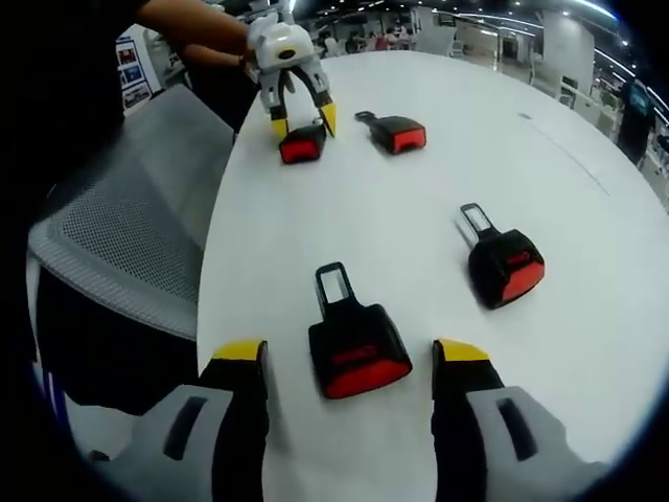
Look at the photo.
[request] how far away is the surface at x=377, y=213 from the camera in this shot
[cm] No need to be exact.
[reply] roughly 20 centimeters
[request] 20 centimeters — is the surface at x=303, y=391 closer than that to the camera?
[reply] yes
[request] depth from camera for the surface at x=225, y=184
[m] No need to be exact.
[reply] roughly 0.29 meters
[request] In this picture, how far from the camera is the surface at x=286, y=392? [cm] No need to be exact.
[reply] roughly 12 centimeters
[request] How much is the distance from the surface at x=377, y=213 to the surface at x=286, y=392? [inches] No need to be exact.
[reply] roughly 7 inches
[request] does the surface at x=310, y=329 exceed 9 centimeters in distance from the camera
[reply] yes
